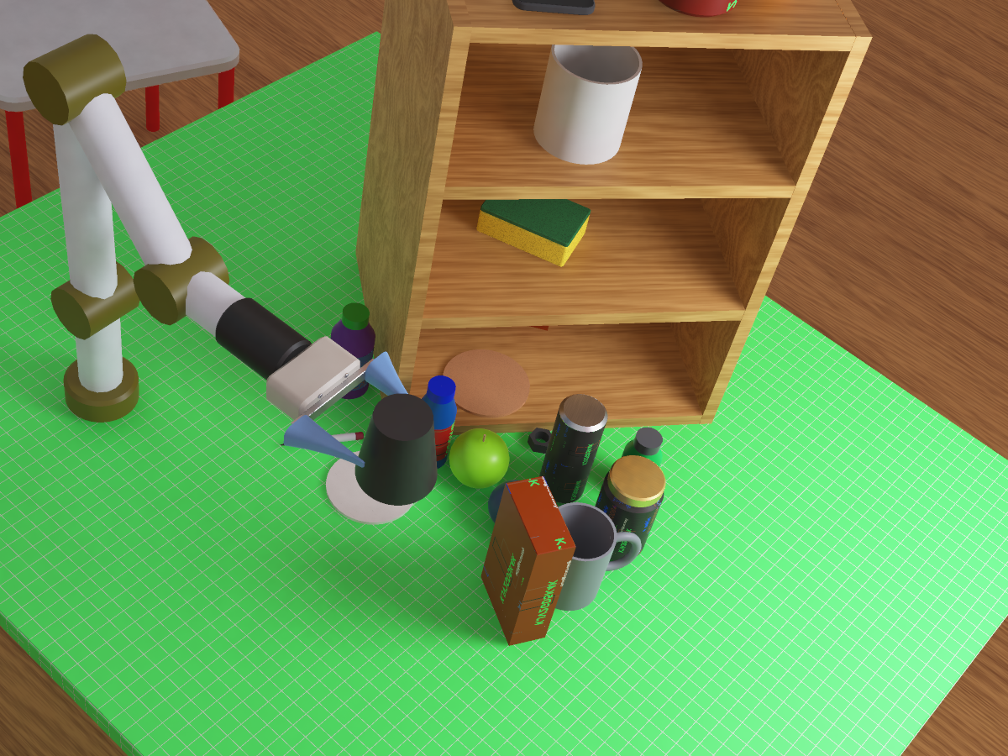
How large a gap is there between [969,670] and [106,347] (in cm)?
164.6

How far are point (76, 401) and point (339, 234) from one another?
435 millimetres

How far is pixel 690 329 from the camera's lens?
5.702 feet

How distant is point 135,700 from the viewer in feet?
4.486

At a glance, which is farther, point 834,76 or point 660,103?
point 660,103

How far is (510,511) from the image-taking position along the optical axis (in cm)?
140.5

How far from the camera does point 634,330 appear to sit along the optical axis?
1789 millimetres

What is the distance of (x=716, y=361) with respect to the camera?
1663 millimetres

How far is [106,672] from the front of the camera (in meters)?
1.382

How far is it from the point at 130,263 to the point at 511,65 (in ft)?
1.821

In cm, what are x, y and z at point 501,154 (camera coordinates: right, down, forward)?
(-0.3, -21.9, 140.6)

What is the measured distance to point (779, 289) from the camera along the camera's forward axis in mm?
3057

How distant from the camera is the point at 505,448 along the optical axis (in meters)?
1.581

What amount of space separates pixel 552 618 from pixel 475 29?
2.033 ft

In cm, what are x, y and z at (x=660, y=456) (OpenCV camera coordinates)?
(17.3, 8.7, 158.4)

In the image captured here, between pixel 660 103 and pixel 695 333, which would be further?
pixel 695 333

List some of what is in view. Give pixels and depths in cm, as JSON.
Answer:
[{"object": "coaster", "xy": [488, 383], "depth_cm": 168.5}, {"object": "jar", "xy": [632, 498], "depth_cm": 148.5}]

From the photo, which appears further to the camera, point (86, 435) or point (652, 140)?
point (86, 435)
